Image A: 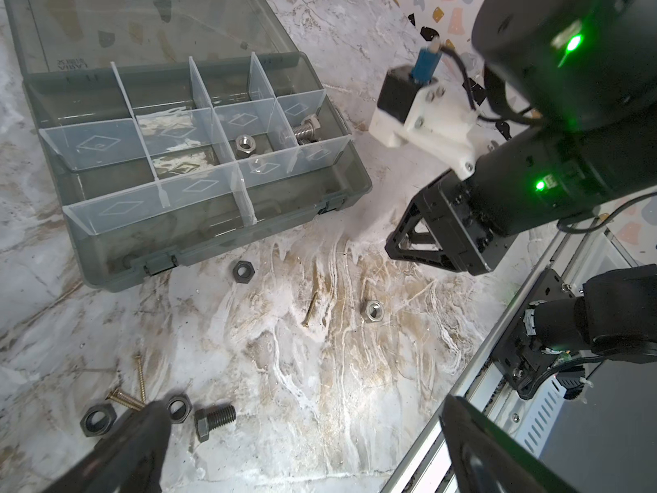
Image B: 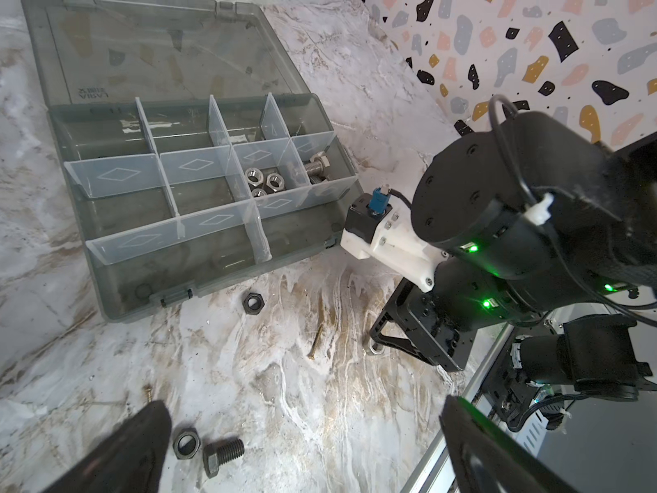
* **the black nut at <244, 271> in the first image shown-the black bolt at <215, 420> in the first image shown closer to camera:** the black bolt
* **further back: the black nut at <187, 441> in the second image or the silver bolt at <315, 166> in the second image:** the silver bolt
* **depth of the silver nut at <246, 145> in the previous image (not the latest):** 346mm
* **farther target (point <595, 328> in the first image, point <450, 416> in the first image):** point <595, 328> in the first image
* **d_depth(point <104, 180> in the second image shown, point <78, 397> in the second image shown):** 41mm
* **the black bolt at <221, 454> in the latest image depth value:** 233mm
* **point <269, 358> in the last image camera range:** 293mm
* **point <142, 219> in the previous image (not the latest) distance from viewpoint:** 272mm
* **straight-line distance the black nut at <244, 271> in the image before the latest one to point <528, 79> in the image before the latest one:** 263mm
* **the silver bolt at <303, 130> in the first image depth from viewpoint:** 350mm
